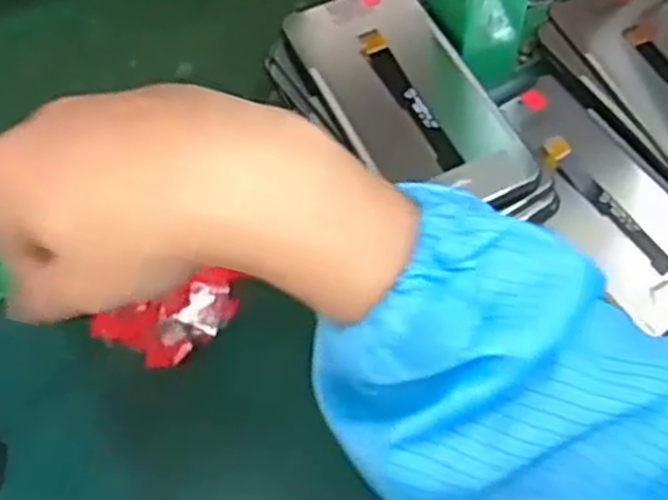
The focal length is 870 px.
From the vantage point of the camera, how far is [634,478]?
294 millimetres

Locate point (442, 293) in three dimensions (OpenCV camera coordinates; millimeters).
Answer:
(35, 13, 276)

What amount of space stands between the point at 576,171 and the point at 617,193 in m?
0.03

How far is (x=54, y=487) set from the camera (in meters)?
0.42

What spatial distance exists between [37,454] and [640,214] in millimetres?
314

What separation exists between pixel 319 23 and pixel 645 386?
261 millimetres

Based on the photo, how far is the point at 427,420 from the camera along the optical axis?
0.28m

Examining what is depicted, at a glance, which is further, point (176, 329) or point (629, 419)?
point (176, 329)

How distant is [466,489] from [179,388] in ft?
0.59

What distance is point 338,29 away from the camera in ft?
1.48

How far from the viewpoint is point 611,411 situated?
0.29 meters

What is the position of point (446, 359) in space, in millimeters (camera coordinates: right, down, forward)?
(35, 33, 265)

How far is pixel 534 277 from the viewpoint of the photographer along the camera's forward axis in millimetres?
279

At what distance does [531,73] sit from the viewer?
50.2cm

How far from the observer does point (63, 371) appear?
0.44 meters

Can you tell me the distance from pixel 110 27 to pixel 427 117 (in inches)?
9.71

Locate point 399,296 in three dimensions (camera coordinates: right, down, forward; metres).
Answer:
(0.021, 0.014, 0.277)

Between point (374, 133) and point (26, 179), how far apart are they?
0.17 m

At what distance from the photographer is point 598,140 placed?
1.519ft
